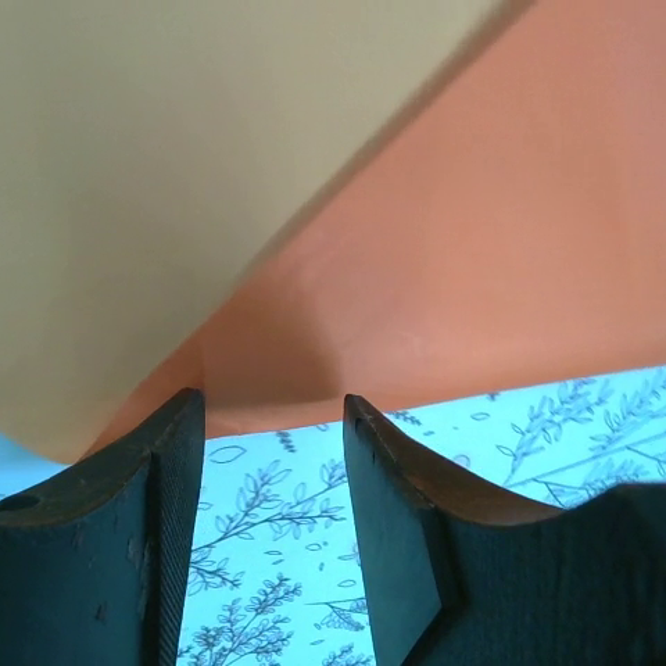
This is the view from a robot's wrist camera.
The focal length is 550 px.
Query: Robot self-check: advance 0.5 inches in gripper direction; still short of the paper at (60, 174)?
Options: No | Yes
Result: Yes
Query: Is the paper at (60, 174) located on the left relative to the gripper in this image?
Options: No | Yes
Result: Yes
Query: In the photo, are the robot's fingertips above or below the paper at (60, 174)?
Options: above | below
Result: below
